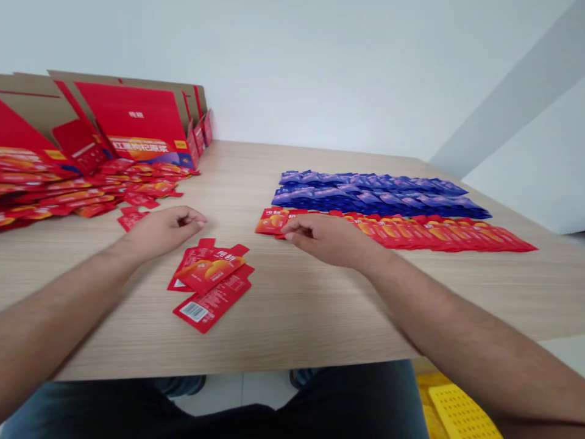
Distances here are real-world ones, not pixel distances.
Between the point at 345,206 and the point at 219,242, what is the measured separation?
1.091 feet

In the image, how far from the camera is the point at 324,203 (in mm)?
516

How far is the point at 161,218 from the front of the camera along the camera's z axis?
26.1 centimetres

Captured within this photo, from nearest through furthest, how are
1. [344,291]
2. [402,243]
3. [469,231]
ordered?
[344,291] < [402,243] < [469,231]

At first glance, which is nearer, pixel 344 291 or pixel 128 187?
pixel 344 291

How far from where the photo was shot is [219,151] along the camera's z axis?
0.842 metres

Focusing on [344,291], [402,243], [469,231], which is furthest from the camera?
[469,231]

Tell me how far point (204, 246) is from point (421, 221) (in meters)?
0.549

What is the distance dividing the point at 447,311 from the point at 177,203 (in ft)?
1.840

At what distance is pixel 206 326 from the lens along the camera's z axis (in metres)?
0.245

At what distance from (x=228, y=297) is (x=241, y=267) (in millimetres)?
70

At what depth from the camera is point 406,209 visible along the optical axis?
518 mm

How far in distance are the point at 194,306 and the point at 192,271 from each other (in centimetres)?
6.9

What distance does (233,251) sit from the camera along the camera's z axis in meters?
0.365

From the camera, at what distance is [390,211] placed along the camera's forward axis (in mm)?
519

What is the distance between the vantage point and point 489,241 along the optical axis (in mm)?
494

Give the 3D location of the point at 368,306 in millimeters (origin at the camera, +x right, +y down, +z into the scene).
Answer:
(119, 185, 315)

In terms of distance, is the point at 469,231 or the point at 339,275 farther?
the point at 469,231

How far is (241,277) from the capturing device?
321mm

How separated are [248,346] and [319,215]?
244 millimetres

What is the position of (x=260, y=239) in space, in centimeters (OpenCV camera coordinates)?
(-7.2, 5.7, 40.7)

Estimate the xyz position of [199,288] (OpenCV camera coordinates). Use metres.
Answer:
(-0.143, 0.141, 0.277)

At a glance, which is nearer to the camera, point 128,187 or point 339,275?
point 339,275
